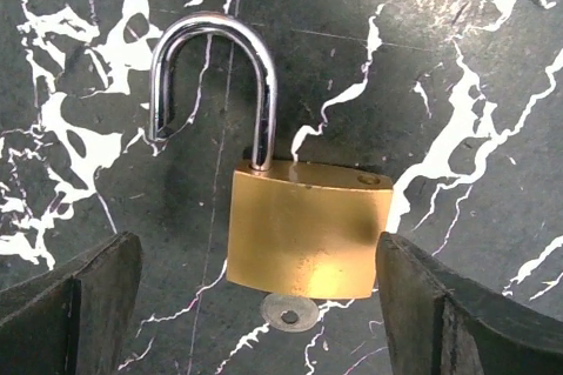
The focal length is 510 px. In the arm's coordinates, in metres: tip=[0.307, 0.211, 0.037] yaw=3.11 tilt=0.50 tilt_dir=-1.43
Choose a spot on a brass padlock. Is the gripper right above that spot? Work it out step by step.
Brass padlock: at (308, 230)
Where the gripper would land: (257, 235)
Gap right in the picture ≈ 0.015 m
Gap up in the picture ≈ 0.002 m
Picture right, in the arm's axes = (cos(yaw), sin(yaw)) = (cos(3.11), sin(3.11)) = (-1.000, 0.032)
Picture up, in the arm's axes = (-sin(yaw), cos(yaw)) = (-0.032, -1.000)
Move = gap right × picture right + gap up × picture up = 0.015 × (-1.000, 0.032) + 0.002 × (-0.032, -1.000) = (-0.015, -0.002) m
Goal = tip + move = (0.307, 0.211) + (-0.015, -0.002) = (0.292, 0.209) m
Distance to move = √((-0.015)² + (-0.002)²) = 0.015 m
Lined up (within 0.02 m)? 0.015 < 0.02, so yes
